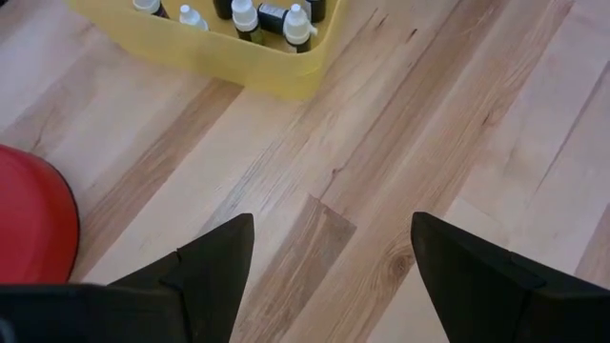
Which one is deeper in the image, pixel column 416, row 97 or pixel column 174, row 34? pixel column 416, row 97
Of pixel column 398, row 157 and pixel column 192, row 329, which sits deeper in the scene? pixel column 398, row 157
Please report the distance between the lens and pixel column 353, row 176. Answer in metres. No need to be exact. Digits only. 0.22
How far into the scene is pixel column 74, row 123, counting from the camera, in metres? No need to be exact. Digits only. 0.24
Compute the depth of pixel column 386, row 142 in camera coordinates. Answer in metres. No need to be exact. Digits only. 0.23
